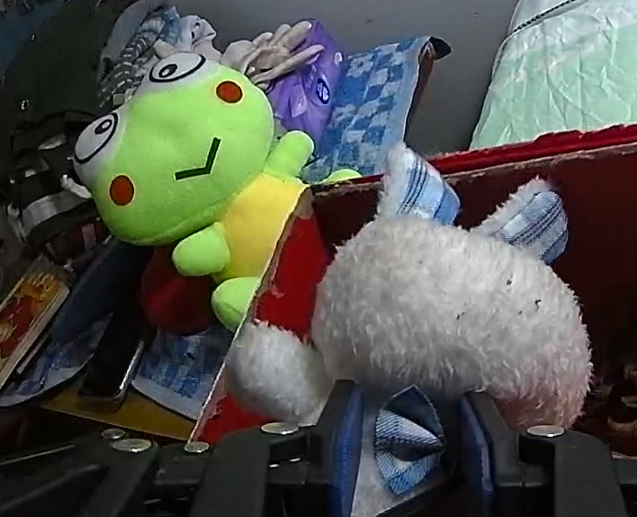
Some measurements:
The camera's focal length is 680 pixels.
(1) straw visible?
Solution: No
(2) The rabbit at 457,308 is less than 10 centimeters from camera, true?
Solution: No
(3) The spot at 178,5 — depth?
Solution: About 83 centimeters.
